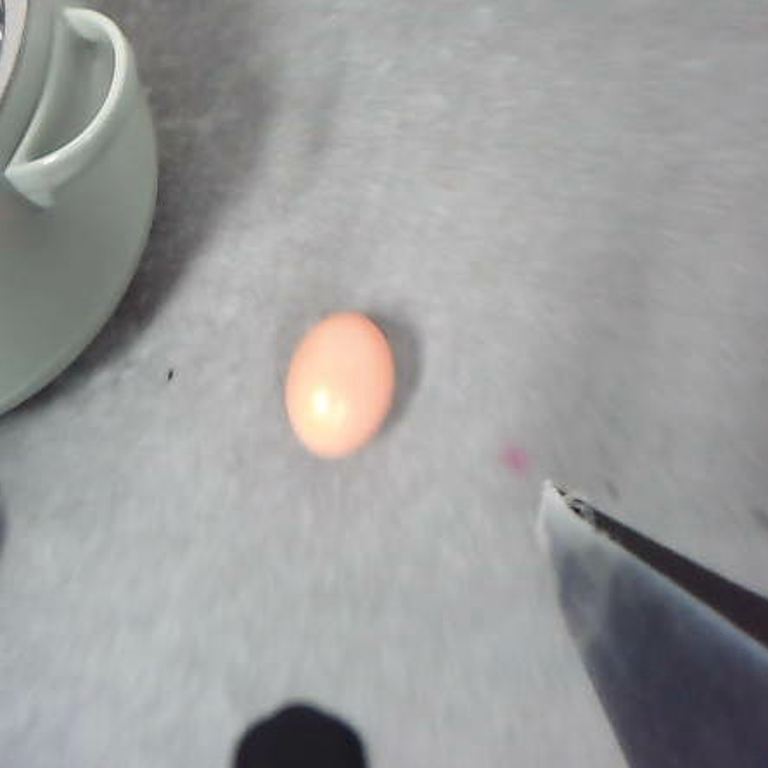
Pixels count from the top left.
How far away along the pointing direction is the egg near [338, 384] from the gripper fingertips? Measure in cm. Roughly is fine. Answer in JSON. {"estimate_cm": 17}
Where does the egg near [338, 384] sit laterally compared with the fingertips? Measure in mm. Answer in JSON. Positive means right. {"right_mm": 18}
